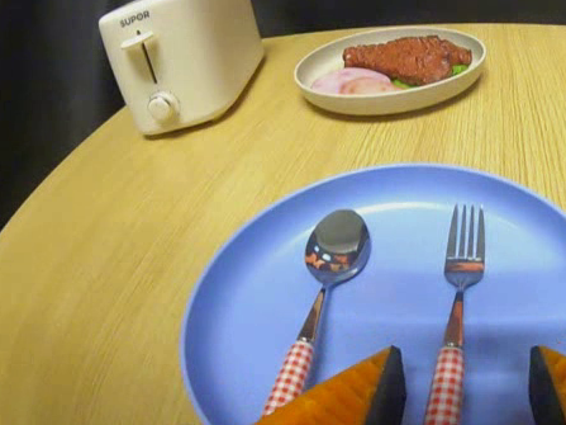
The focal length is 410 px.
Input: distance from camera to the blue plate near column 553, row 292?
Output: I'd say 16.4cm.
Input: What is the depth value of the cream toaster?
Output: It's about 38.1cm away.
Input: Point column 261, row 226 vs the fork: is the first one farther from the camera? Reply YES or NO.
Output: YES
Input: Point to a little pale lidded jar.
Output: I can't tell, because I don't see any little pale lidded jar.
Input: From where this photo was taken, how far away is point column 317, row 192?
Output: Its depth is about 25.4cm.
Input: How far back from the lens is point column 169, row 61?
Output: I'd estimate 38.8cm.
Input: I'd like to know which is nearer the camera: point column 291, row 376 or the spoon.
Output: Point column 291, row 376.
